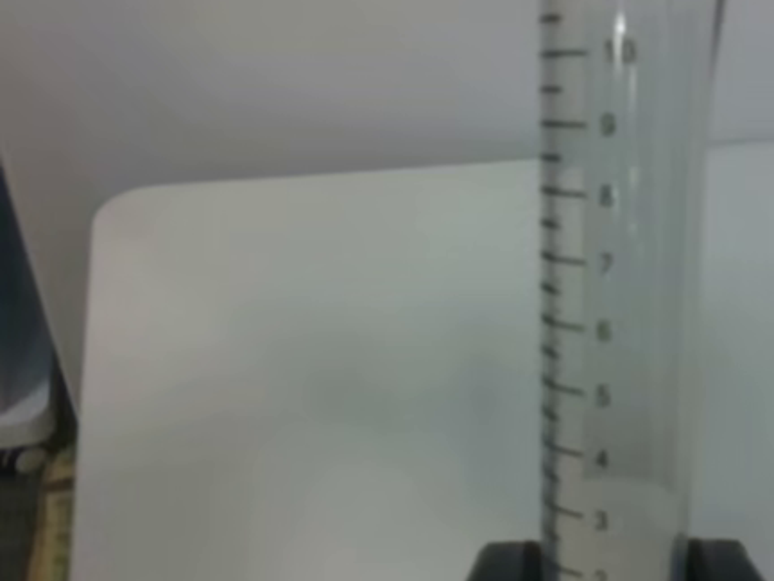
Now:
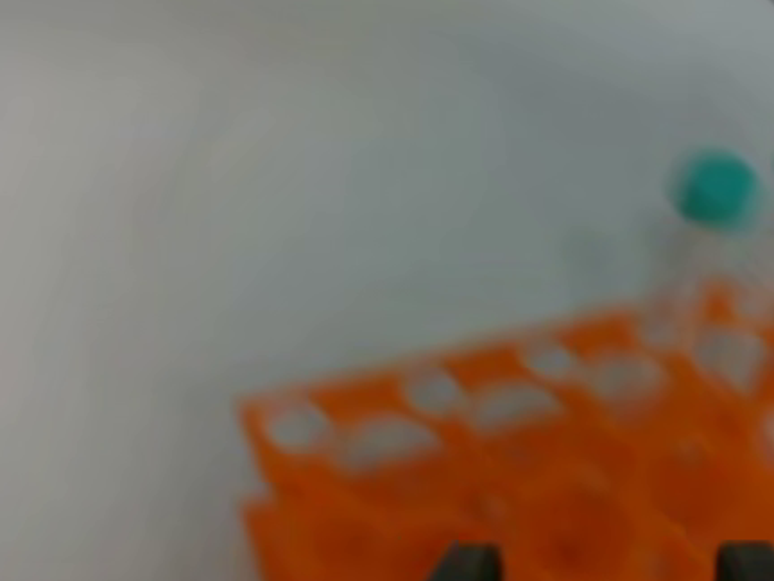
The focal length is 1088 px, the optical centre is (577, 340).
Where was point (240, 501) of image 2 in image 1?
out of view
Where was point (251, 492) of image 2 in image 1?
out of view
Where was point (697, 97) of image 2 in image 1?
out of view
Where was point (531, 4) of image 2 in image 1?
out of view
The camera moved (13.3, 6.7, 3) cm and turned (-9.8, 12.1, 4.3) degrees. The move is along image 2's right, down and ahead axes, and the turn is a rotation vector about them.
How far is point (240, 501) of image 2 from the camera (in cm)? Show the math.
Match in image 1: out of view, so can't triangulate
Depth ≈ 31.5 cm
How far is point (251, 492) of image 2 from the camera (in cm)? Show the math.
Match in image 1: out of view, so can't triangulate
Depth ≈ 31.8 cm
